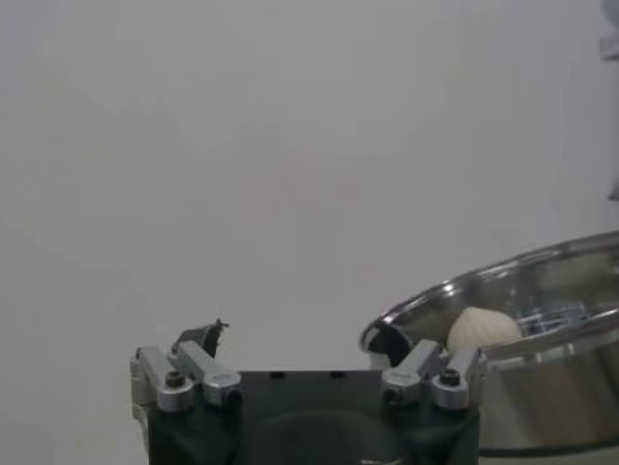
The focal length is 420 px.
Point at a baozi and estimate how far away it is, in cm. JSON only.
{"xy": [484, 330], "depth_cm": 41.6}
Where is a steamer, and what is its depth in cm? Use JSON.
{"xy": [555, 354], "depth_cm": 24.2}
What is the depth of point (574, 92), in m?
0.854
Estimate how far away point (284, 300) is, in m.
0.674
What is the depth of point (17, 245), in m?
0.611
